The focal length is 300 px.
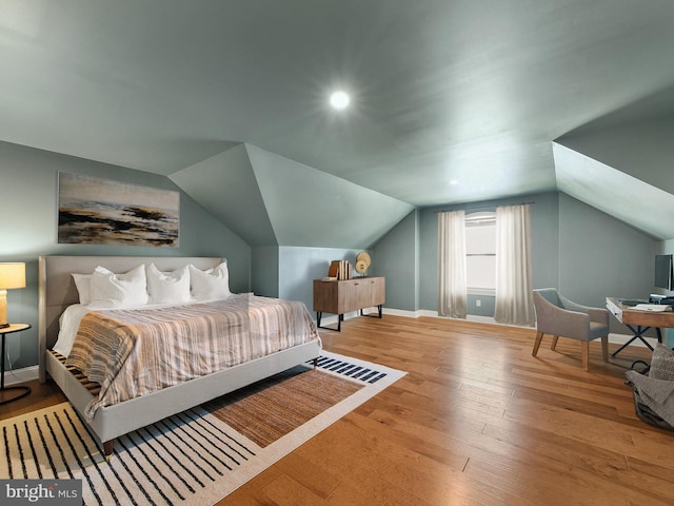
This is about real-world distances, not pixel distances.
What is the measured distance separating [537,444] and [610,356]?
2563 mm

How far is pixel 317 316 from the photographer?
16.7 feet

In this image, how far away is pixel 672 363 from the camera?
7.42 ft

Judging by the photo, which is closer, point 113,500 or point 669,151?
point 113,500

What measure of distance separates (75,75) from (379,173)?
294cm

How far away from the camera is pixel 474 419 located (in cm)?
222

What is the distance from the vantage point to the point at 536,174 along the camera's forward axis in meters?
3.80

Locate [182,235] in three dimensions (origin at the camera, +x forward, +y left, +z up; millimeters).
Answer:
(4074, 2105, 237)

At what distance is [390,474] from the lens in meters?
1.64

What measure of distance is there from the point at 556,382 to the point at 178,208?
476cm

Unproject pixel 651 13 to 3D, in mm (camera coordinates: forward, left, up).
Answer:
(1338, -1408, 1073)

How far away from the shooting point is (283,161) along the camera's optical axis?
3.34 meters

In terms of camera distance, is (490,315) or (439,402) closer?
(439,402)

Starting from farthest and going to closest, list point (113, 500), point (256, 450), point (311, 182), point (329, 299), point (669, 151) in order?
point (329, 299)
point (311, 182)
point (669, 151)
point (256, 450)
point (113, 500)

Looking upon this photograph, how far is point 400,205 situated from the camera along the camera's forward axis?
18.0ft

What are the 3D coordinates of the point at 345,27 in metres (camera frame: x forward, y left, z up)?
(1.45, -0.04, 1.09)

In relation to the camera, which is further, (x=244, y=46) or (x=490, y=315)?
(x=490, y=315)

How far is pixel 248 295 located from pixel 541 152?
3597 mm

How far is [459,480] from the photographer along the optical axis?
1605mm

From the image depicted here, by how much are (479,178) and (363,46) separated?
299 centimetres

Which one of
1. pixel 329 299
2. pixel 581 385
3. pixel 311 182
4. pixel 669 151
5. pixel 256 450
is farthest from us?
pixel 329 299

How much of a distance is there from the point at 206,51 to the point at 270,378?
2686mm

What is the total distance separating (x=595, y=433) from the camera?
2.03 m
